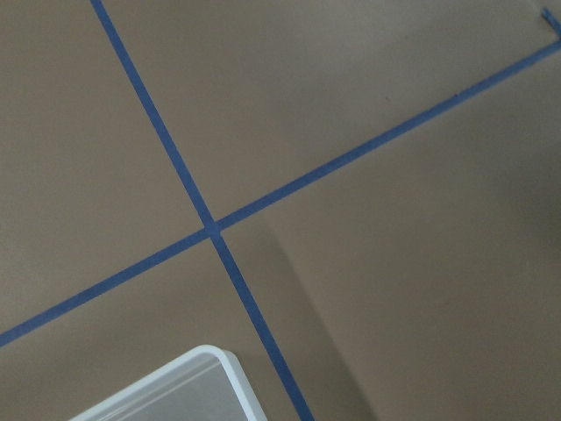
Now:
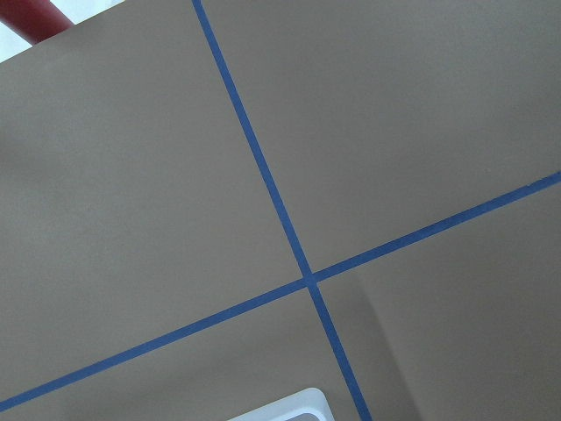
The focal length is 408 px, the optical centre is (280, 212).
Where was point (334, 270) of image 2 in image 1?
[238, 216]
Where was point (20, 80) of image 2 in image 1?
out of view
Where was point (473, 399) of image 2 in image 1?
[400, 335]
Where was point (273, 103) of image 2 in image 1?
[159, 46]
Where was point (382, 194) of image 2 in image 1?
[284, 130]
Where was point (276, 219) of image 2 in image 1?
[169, 167]
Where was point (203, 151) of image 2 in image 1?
[80, 100]
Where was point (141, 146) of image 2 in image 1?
[4, 101]
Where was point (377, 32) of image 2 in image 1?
out of view
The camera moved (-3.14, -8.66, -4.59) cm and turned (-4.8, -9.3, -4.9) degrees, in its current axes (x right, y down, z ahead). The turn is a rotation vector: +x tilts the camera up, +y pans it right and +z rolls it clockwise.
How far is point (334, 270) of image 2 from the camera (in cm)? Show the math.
Same point in image 1: (238, 216)
Lens distortion: small
Corrected for the turn = (238, 216) rotated by (4.8, 9.3, 4.9) degrees = (306, 181)
Shift in y = 181 − 270 = -89 px
Pixels from centre = 181 − 212 = -31 px
Depth = (focal length × move down − pixels from centre × move ahead) ÷ shift = (408 × (-8.66) − (-31) × (-4.59)) ÷ (-89) = (-3533.28 − 142.29) ÷ (-89) = -3675.57 ÷ (-89) = 41.3 cm
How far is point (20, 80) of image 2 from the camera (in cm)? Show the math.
Same point in image 1: out of view, so can't triangulate
Depth ≈ 50.3 cm
